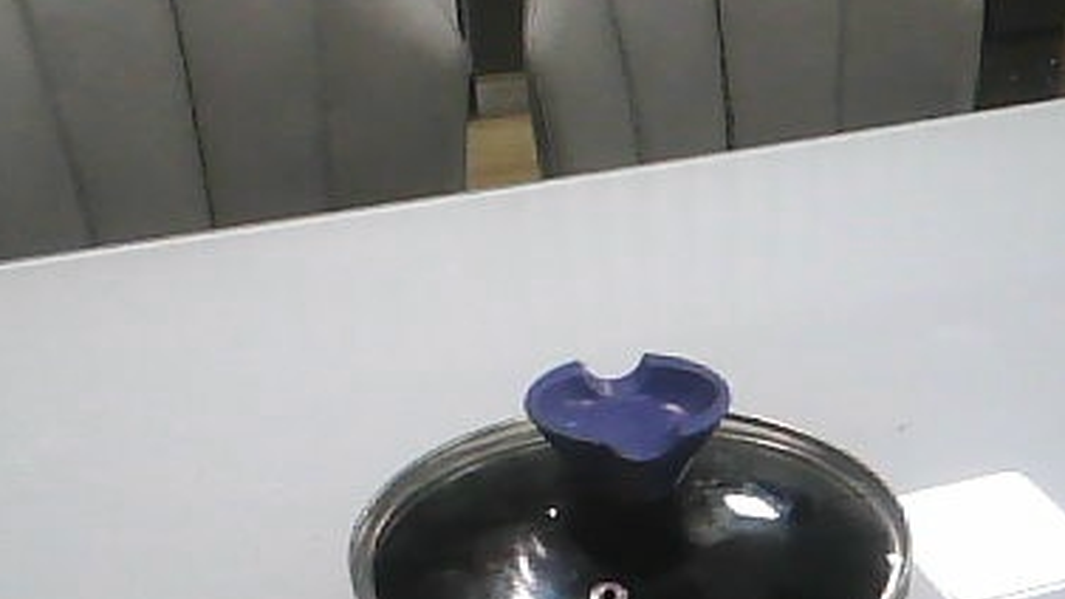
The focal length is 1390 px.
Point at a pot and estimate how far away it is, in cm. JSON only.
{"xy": [631, 501], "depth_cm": 40.7}
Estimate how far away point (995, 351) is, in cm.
71.7
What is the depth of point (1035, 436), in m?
0.640
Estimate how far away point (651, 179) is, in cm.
95.3
